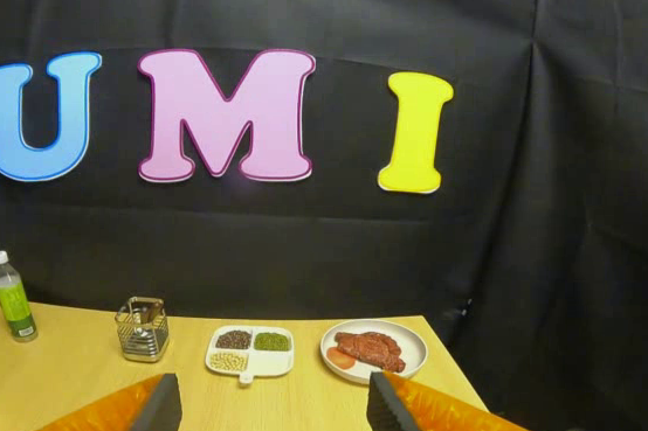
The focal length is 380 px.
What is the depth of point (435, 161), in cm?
77.5
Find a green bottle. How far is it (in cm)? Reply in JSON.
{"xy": [5, 277], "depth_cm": 60.8}
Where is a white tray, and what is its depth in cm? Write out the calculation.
Location: (264, 362)
Endpoints: (206, 351), (294, 358)
Apparent span = sqrt((294 - 206)^2 + (358 - 351)^2) = 88 px
Actual span: about 15.4 cm
Distance = focal length * actual span / apparent span = 380 * 15.4 / 88 = 66.5 cm
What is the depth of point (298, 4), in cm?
64.6
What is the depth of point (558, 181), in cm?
73.9
